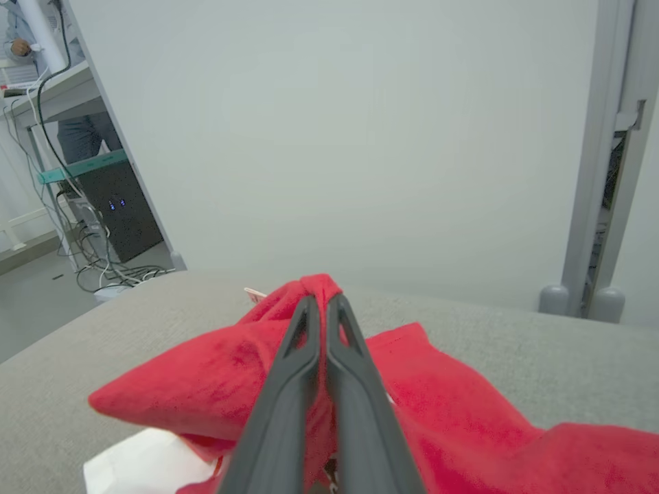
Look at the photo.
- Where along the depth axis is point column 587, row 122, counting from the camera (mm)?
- Depth: 446 mm.
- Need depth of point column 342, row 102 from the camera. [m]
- I'd estimate 0.59 m.
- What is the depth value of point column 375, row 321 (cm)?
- It's roughly 32 cm from the lens.
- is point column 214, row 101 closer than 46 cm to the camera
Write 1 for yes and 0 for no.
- 0
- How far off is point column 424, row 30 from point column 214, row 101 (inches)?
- Best guess: 17 in.
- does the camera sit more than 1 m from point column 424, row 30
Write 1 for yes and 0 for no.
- 0
